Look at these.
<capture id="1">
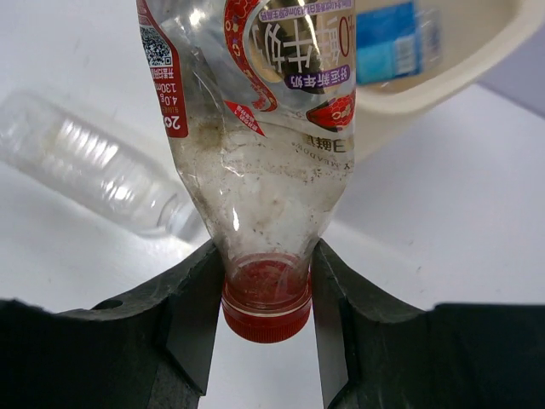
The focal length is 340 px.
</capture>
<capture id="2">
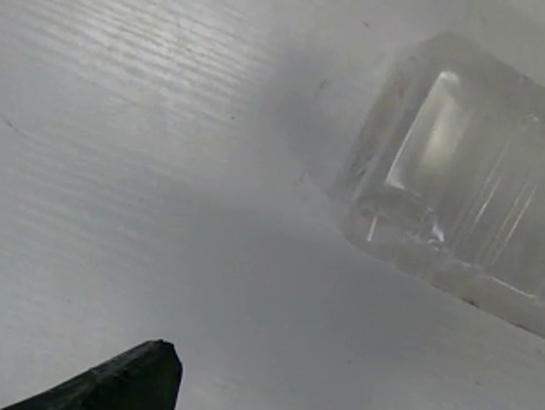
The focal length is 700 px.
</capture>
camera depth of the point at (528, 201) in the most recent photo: 30 cm.
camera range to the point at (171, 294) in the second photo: 31 cm.
